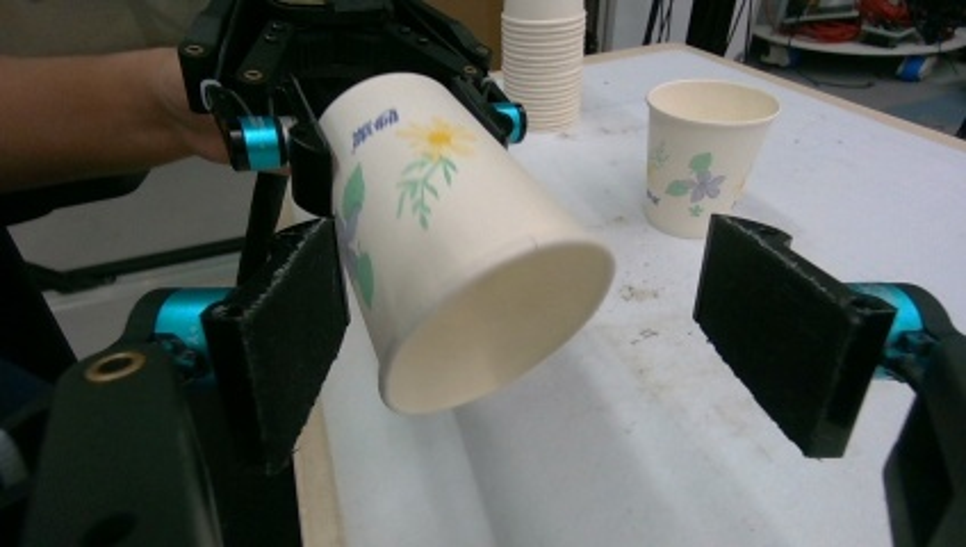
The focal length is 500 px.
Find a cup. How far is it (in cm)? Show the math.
Pixel: (698, 133)
Opposite edges: (649, 158), (753, 160)
Size in the image = sqrt((753 - 649)**2 + (160 - 158)**2) = 104 px
True size ~ 5.7 cm
Distance from the camera = focal length * true size / size in the image = 500 * 5.7 / 104 = 27.4 cm
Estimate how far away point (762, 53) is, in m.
2.622
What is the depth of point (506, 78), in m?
0.447
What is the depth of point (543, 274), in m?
0.110
